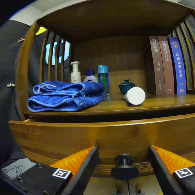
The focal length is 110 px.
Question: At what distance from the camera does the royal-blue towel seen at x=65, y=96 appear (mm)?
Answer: The z-distance from the camera to the royal-blue towel seen at x=65, y=96 is 226 mm.

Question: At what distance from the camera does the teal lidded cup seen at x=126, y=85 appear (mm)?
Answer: The z-distance from the camera to the teal lidded cup seen at x=126, y=85 is 399 mm.

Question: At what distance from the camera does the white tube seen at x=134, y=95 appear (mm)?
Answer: The z-distance from the camera to the white tube seen at x=134, y=95 is 197 mm.

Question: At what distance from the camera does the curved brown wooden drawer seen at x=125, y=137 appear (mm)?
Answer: The z-distance from the camera to the curved brown wooden drawer seen at x=125, y=137 is 127 mm.

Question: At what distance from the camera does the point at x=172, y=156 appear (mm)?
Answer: The z-distance from the camera to the point at x=172, y=156 is 78 mm.

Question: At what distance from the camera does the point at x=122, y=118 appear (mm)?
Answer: The z-distance from the camera to the point at x=122, y=118 is 183 mm.

